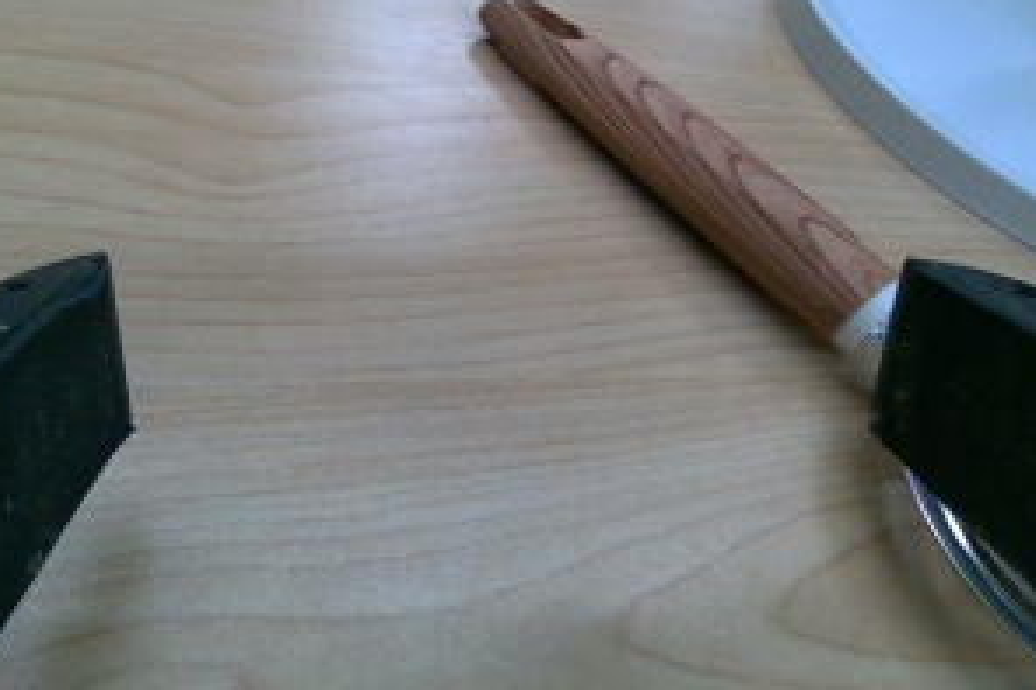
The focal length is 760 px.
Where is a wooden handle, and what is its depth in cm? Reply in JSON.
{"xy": [803, 257], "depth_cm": 14.9}
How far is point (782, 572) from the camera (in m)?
0.123
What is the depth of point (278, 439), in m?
0.120
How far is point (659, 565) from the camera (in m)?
0.120
